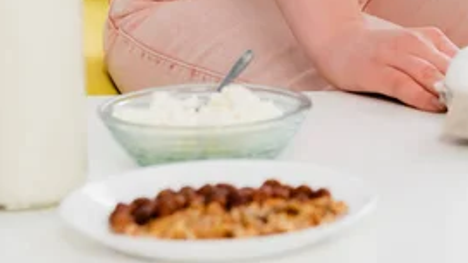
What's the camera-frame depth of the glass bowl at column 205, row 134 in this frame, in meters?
1.34
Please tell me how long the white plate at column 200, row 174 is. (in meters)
0.18
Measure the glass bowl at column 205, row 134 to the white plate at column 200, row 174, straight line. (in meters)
0.05
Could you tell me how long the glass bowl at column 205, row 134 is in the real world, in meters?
0.12
